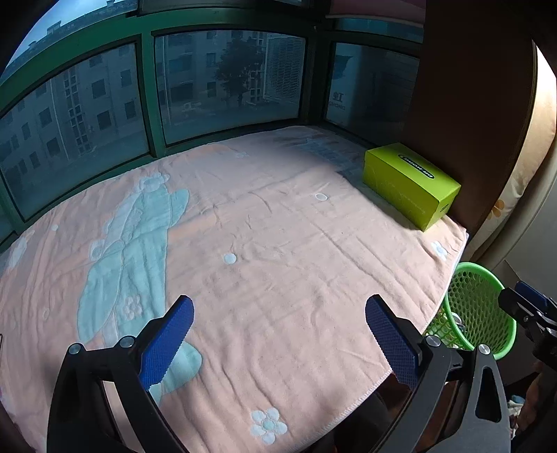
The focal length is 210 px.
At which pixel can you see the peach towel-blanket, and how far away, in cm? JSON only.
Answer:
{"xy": [279, 244], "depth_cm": 33.8}

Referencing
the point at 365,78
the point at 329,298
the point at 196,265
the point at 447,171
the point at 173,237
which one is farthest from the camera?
the point at 365,78

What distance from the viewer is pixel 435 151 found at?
0.394 metres

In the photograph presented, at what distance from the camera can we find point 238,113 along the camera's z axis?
2.188ft

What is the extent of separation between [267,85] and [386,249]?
69.0 centimetres

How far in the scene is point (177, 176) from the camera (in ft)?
1.569

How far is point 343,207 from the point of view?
414mm

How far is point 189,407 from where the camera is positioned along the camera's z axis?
164mm

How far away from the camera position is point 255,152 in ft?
1.890

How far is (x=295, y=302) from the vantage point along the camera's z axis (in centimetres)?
26.9

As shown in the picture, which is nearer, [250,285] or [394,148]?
[250,285]

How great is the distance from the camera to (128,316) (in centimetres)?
23.2

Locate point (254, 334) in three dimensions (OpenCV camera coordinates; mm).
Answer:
(-28, 116, 236)

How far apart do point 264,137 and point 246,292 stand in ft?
1.835

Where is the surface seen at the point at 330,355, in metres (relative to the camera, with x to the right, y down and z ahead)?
(0.062, 0.139, 0.218)

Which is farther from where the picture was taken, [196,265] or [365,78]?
[365,78]

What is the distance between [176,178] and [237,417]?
49.7cm

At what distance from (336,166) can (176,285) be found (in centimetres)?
47.9
